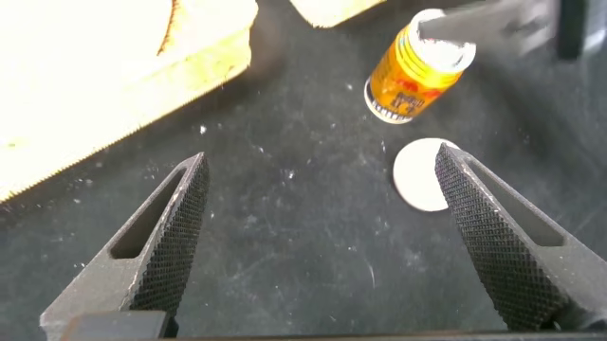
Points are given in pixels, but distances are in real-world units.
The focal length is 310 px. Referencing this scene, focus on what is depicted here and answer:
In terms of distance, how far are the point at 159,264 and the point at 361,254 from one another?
223 millimetres

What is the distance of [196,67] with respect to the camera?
260 millimetres

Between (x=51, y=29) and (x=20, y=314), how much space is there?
0.242 meters

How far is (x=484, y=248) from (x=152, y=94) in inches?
9.80

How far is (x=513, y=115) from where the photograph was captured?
35.7cm

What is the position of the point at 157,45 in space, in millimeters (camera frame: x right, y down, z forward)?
(-129, -114, 282)

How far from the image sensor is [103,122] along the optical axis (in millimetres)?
237

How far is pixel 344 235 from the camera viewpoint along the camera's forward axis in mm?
278

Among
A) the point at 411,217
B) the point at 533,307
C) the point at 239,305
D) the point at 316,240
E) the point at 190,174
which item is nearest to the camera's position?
the point at 533,307

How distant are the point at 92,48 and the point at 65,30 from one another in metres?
0.053

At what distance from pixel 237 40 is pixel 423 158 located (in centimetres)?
20.6

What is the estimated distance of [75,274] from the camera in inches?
9.12

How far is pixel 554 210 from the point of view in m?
0.326

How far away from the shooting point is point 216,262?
0.252 metres

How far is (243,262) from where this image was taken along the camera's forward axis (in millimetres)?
256

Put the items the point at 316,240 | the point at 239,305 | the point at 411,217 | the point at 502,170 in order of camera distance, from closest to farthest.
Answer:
the point at 239,305
the point at 316,240
the point at 411,217
the point at 502,170

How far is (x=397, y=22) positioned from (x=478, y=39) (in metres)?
0.209

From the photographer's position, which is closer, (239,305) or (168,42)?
(239,305)

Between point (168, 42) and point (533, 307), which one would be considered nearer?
point (533, 307)

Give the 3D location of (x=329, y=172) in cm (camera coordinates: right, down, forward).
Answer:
(3.1, 0.3, 29.4)

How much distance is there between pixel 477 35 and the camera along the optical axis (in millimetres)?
185

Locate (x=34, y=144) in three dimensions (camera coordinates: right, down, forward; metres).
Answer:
(-0.182, -0.017, 0.209)

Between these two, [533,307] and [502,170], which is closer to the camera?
[533,307]
